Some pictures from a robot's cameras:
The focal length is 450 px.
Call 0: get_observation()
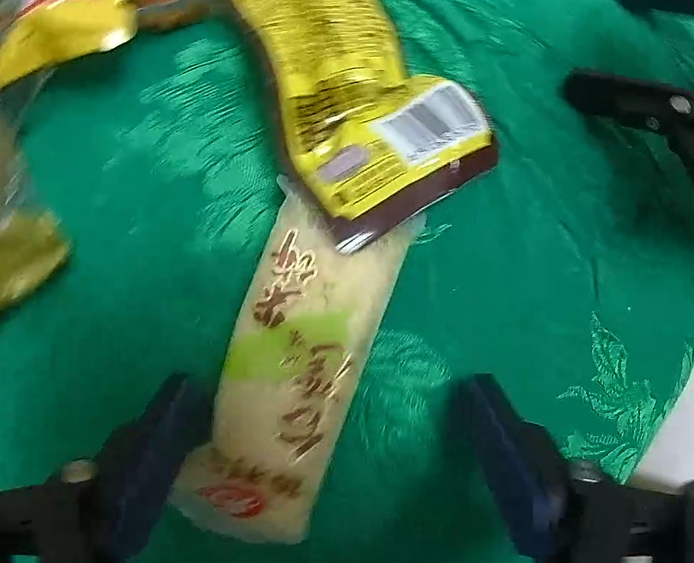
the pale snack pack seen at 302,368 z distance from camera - 11.0 centimetres
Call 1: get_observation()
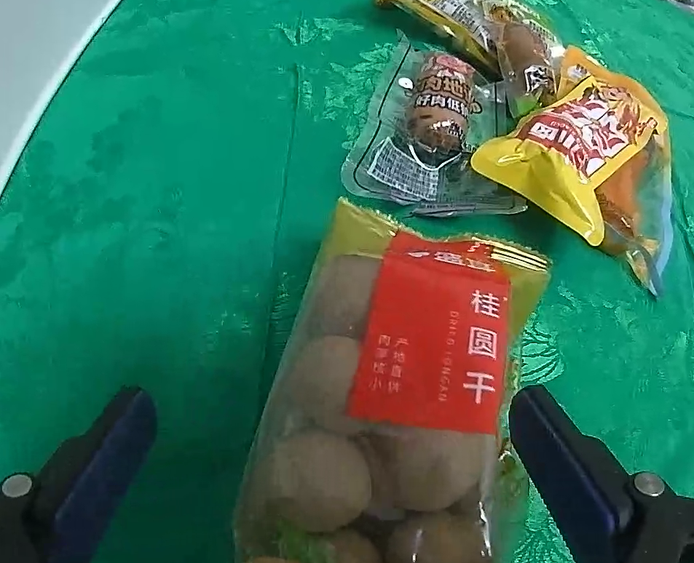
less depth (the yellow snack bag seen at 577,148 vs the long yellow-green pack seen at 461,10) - The yellow snack bag
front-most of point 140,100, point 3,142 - Point 3,142
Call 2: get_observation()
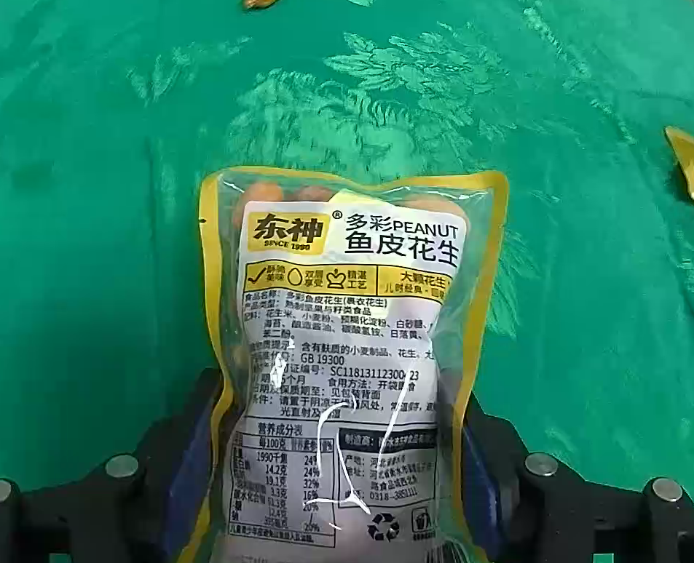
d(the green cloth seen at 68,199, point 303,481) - 13.0 centimetres
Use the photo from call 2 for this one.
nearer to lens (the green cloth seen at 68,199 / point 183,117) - The green cloth seen at 68,199
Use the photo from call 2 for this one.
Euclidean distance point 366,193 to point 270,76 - 9.9 centimetres
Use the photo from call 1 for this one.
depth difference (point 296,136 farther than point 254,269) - 3.6 centimetres
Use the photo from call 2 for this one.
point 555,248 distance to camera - 16.6 centimetres
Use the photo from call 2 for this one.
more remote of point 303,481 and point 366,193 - Point 366,193
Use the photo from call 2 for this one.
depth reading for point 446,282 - 11.5 centimetres
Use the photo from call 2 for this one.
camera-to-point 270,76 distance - 18.2 centimetres
